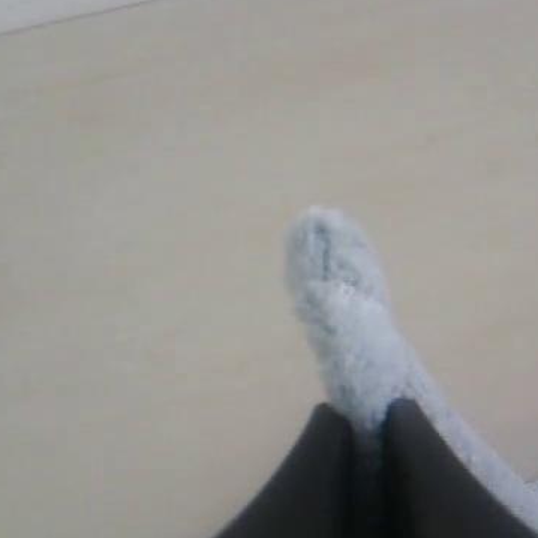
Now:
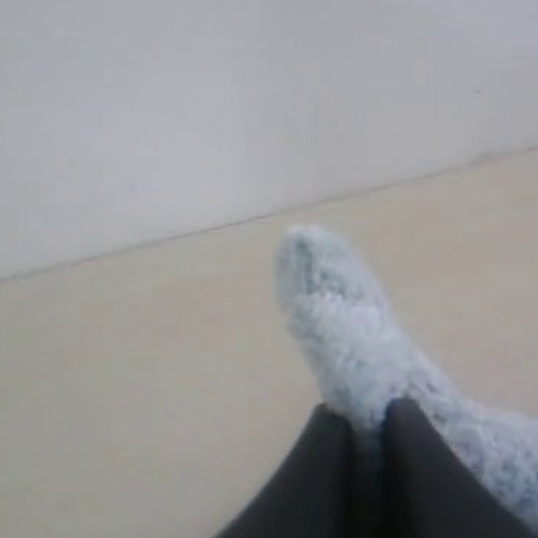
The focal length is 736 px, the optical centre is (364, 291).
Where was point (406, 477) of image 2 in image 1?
on the gripper
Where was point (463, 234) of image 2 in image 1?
[453, 9]
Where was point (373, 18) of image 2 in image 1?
out of view
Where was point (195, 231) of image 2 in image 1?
[118, 3]
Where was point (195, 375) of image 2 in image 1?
[122, 176]
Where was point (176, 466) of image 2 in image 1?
[100, 283]
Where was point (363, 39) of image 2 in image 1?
out of view
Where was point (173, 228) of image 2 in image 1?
out of view
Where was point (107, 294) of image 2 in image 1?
[8, 79]
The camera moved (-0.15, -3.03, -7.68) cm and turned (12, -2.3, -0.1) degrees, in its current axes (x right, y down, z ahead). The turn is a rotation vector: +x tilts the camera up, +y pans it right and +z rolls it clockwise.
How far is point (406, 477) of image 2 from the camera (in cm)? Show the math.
In image 1: it moves with the camera, so can't triangulate
Depth ≈ 9.0 cm
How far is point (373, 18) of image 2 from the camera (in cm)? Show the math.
In image 1: out of view, so can't triangulate
Depth ≈ 48.5 cm
